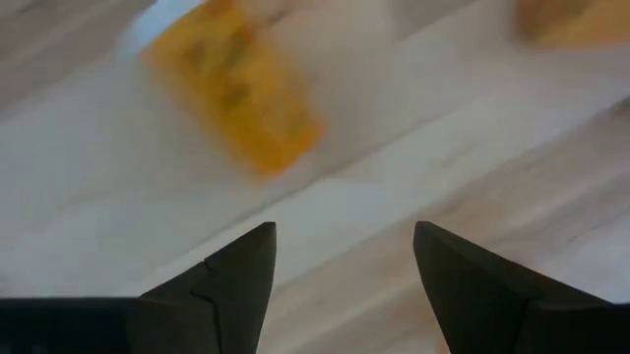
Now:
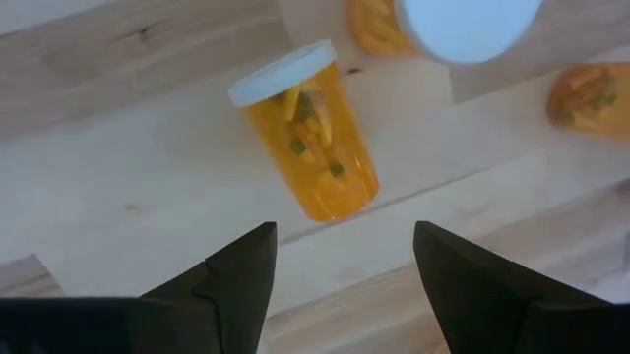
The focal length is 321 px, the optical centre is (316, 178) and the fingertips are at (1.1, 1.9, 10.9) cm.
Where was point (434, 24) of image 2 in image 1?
out of view
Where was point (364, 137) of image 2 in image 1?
[310, 91]
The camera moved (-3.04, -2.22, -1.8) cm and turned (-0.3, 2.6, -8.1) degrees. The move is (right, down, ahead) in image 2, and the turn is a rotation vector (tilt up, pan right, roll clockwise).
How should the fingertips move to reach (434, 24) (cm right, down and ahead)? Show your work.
Same point in image 1: out of view, so can't triangulate
Estimated depth ~ 9.1 cm
Right of the camera = (x - centre x) * depth / focal length = (434 - 316) * 9.1 / 321 = 3.3 cm
Down from the camera = (y - centre y) * depth / focal length = (24 - 178) * 9.1 / 321 = -4.4 cm
From the fingertips = (right, down, depth) - fingertips = (3.3, -4.4, 9.1) - (1.1, 1.9, 10.9) = (2.2, -6.3, -1.8) cm
Between the fingers? no
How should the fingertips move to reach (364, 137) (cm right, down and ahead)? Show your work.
Same point in image 1: (310, 91)
Lens distortion: small
With the camera's turn undone = (310, 91) rotated by (0.3, -2.6, 8.1) degrees = (308, 88)
Shift in x = 308 - 364 = -56 px
Pixels from centre = 308 - 316 = -8 px
Depth = (focal length * move right - pixels from centre * move ahead) / shift = (321 * (-3.04) - (-8) * (-1.8)) / (-56) = (-975.84 - 14.4) / (-56) = -990.24 / (-56) = 17.7 cm
Right of the camera = (x - centre x) * depth / focal length = (364 - 316) * 17.7 / 321 = 2.6 cm
Down from the camera = (y - centre y) * depth / focal length = (137 - 178) * 17.7 / 321 = -2.3 cm
From the fingertips = (right, down, depth) - fingertips = (2.6, -2.3, 17.7) - (1.1, 1.9, 10.9) = (1.5, -4.2, 6.8) cm
Between the fingers? no
